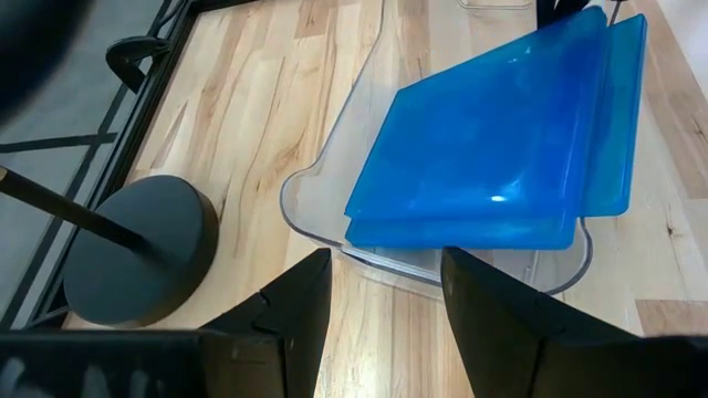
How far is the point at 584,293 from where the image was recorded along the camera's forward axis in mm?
250

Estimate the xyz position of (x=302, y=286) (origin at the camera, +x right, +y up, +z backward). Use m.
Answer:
(-0.012, -0.018, -0.078)

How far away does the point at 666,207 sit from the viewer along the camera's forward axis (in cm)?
26.3

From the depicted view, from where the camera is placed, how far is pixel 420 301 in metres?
0.276

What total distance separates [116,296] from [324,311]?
0.306 meters

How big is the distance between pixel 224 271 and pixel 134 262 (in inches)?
3.22

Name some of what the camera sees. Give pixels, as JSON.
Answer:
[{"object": "clear plastic tray", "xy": [321, 194]}]

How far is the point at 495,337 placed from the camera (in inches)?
2.87

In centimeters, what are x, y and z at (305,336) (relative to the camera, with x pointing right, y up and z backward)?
(-1.0, -2.8, -7.4)

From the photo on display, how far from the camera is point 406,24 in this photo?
43.3cm

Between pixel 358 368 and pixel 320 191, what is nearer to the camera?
pixel 358 368

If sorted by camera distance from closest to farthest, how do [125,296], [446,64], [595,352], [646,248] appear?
[595,352] → [646,248] → [125,296] → [446,64]

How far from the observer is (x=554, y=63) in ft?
0.770

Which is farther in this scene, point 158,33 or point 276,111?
point 158,33

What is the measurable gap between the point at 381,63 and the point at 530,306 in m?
0.388

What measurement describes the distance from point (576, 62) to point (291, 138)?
26.9 cm

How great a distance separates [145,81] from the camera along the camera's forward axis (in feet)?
1.580

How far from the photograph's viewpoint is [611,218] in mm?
269
